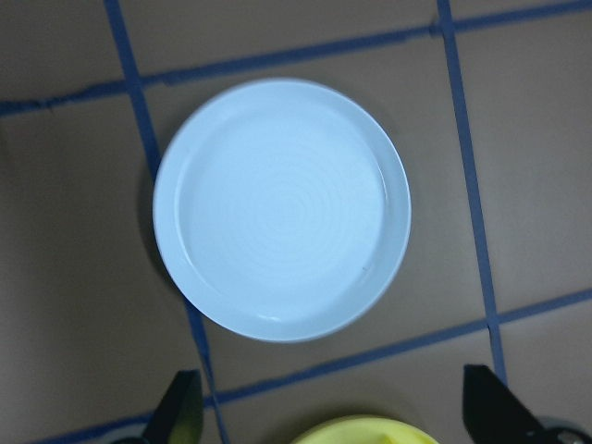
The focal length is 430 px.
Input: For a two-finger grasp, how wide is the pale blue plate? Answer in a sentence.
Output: I'd put it at 7.7 inches.
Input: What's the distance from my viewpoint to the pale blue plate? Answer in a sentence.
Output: The camera is 12.8 inches from the pale blue plate.
